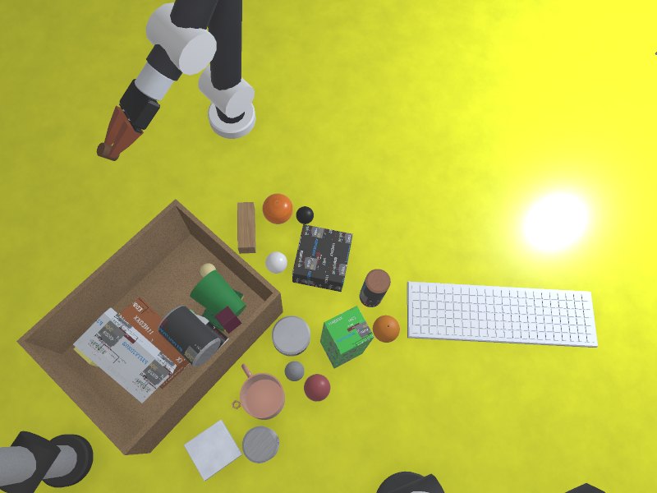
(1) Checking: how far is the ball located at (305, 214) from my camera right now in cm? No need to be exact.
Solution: approx. 125 centimeters
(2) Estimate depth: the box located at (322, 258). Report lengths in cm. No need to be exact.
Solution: approx. 119 centimeters
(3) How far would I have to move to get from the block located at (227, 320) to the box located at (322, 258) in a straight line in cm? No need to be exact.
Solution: approx. 25 centimeters
